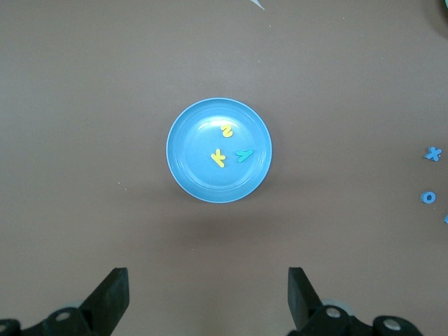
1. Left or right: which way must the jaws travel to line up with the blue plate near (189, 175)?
Left
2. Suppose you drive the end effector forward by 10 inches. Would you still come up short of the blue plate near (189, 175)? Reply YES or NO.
YES
